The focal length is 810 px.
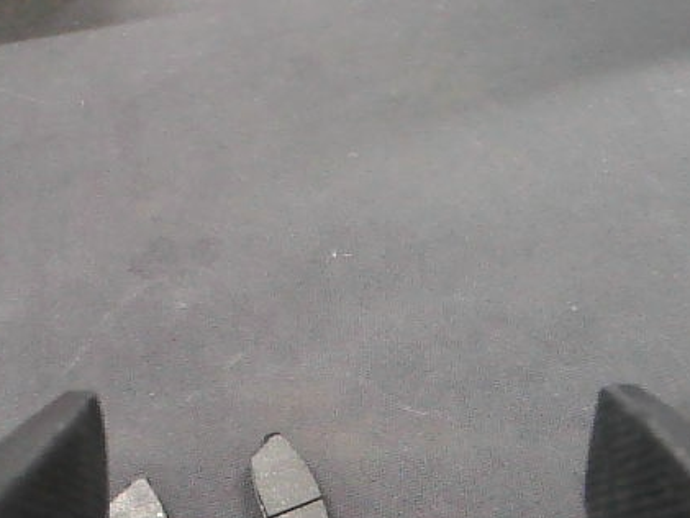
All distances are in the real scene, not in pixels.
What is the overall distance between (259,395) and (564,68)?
45.8 centimetres

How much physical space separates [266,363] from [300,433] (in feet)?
0.201

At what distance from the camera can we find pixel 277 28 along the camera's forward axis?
2.836ft

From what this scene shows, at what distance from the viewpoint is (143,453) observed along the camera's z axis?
50.6cm

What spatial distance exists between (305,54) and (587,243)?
36.5 cm

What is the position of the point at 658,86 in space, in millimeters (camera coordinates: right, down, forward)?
(292, -162, 753)

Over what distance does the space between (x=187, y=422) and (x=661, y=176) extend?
423 mm

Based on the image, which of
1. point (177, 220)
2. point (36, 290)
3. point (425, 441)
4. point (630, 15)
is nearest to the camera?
point (425, 441)

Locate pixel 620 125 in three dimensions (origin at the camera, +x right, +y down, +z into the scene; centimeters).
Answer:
(24.3, -11.8, 71.2)

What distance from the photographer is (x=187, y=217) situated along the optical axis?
65.8 centimetres

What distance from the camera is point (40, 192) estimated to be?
2.266 ft

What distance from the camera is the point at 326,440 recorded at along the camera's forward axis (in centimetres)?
50.7

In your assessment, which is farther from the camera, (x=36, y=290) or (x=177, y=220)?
(x=177, y=220)

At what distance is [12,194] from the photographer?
691mm

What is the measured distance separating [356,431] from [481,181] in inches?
10.23

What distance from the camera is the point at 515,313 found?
0.569 meters

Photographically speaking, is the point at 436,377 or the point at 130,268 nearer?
the point at 436,377

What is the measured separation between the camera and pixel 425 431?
50.6 cm

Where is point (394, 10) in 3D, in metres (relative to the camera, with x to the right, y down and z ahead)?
(0.054, -0.272, 0.879)

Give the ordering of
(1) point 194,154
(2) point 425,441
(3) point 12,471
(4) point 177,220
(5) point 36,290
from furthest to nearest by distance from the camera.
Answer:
(1) point 194,154
(4) point 177,220
(5) point 36,290
(2) point 425,441
(3) point 12,471

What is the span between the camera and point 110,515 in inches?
18.24

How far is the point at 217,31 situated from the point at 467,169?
1.133ft

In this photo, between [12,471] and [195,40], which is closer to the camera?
[12,471]
